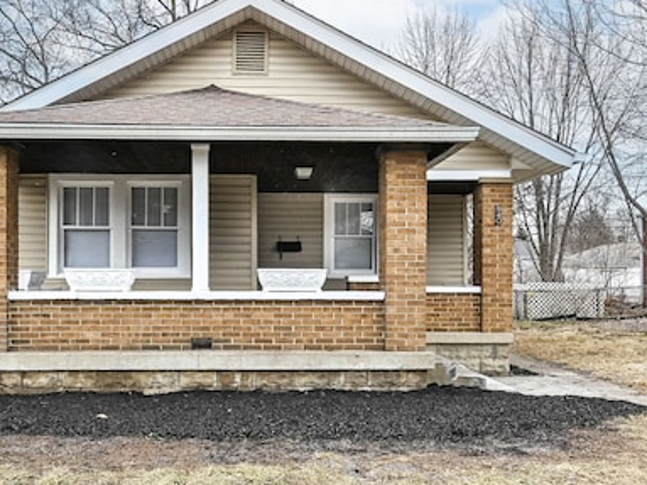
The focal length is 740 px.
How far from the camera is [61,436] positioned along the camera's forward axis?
615 cm

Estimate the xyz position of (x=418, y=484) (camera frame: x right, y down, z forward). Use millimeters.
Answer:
(619, 1608, 5117)

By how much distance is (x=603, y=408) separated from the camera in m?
8.00

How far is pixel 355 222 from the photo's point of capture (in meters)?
11.8

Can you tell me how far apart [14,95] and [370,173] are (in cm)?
1205

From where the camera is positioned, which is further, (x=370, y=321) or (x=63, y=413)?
(x=370, y=321)

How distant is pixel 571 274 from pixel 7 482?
32443 millimetres

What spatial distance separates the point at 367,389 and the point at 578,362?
5299 mm

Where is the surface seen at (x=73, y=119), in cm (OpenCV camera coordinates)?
(-269, -133, 774)

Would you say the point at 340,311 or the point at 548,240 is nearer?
the point at 340,311

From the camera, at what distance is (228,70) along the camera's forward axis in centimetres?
1032

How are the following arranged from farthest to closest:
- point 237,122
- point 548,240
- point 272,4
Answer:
point 548,240 > point 272,4 > point 237,122

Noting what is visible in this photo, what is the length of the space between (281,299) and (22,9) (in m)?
16.4

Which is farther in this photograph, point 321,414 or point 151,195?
point 151,195

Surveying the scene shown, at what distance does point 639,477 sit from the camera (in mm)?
5499

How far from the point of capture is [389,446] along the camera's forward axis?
6.15 m

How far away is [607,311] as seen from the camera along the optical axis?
23.1 m

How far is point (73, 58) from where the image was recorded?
22.2 metres

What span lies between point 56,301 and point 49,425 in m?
1.76

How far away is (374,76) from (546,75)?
16723 millimetres

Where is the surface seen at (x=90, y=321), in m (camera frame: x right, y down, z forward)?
(-2.53, 0.87, 7.88)

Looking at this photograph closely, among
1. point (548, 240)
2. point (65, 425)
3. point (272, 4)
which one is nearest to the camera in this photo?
point (65, 425)

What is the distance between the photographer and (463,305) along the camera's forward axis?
1081 centimetres
